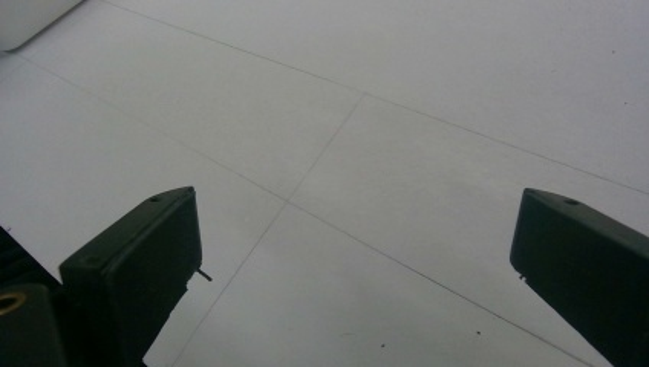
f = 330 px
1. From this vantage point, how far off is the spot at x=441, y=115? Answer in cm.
Maybe 21.2 cm.
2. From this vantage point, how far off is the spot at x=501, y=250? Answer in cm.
Maybe 16.8 cm.
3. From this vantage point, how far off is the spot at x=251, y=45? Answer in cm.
Maybe 27.1 cm.
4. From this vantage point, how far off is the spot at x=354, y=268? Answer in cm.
Maybe 17.6 cm.
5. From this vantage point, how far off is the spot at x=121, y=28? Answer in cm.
Maybe 31.0 cm.
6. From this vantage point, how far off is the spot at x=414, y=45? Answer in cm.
Maybe 24.4 cm.
